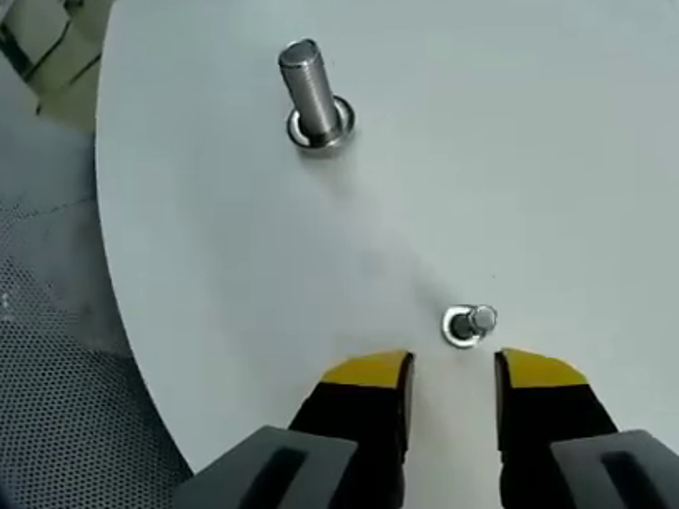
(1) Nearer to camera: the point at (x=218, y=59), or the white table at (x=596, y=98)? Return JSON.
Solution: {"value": "white table at (x=596, y=98)"}
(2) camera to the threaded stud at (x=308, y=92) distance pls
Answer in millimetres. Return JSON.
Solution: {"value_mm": 147}
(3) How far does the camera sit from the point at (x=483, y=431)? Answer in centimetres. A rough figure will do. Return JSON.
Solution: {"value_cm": 14}
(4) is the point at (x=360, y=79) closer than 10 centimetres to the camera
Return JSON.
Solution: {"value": false}
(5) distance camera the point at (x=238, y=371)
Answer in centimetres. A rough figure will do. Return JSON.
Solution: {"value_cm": 17}
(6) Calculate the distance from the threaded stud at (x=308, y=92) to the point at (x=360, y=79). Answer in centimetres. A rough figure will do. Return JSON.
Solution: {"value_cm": 7}
